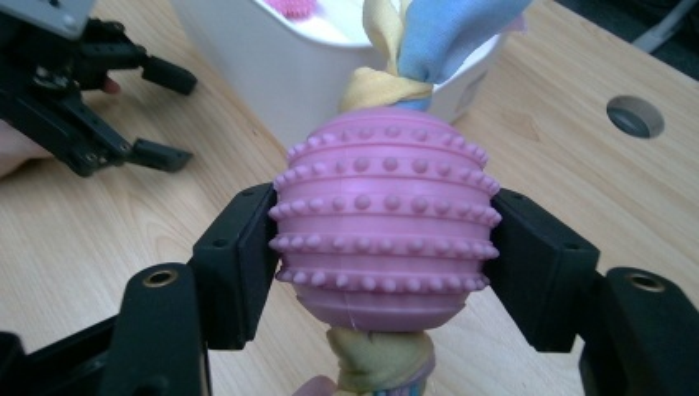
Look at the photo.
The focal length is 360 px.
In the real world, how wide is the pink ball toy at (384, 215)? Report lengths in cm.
I'd say 5.1 centimeters.
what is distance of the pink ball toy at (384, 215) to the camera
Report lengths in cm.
That's 7.1 centimeters.
